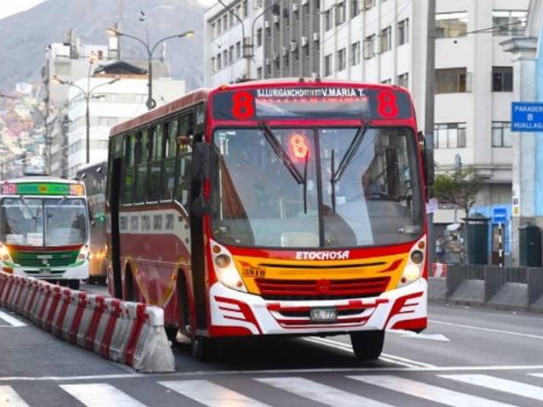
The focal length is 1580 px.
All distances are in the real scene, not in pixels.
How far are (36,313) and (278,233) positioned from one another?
11.5 meters

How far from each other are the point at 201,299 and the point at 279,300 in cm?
112

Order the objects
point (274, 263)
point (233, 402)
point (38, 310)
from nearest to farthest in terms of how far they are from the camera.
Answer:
1. point (233, 402)
2. point (274, 263)
3. point (38, 310)

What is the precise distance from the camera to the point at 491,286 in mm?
34908

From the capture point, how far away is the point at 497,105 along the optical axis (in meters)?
74.5

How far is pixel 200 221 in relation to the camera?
17.0m

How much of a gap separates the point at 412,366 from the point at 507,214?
5502cm

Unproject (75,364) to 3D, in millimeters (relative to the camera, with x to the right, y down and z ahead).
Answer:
(-2228, 1827, 17926)

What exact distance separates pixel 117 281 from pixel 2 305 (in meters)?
12.4

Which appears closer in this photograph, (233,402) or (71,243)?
(233,402)

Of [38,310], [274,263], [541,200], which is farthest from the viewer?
[541,200]

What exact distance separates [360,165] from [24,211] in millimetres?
29159

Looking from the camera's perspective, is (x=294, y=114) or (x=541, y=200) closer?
(x=294, y=114)

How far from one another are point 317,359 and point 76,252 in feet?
91.6

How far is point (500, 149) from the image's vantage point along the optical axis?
74.5m

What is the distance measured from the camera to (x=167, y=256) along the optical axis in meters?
19.0

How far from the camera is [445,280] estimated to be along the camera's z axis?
38557 millimetres

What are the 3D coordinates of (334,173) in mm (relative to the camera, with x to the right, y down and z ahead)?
(664, -320, 16682)

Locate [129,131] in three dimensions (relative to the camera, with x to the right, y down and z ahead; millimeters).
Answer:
(-1977, -1004, 22008)

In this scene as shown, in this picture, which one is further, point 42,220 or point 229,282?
point 42,220

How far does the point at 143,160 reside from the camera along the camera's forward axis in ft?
68.2

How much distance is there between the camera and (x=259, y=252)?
16.3 meters

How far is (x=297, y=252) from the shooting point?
53.6 feet
